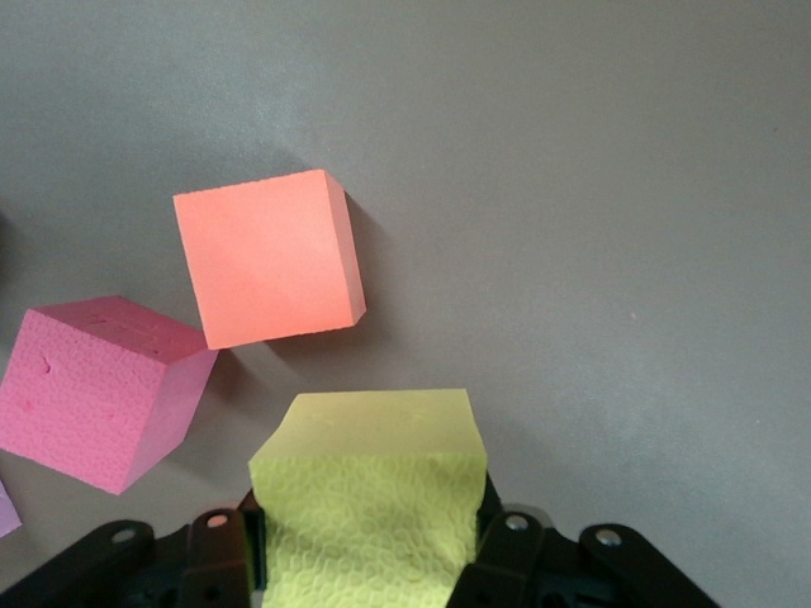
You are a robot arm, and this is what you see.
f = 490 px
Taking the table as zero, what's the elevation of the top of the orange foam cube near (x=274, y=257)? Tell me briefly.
The top of the orange foam cube near (x=274, y=257) is 60 mm above the table.
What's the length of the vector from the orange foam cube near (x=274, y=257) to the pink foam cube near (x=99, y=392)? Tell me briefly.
The orange foam cube near (x=274, y=257) and the pink foam cube near (x=99, y=392) are 90 mm apart.
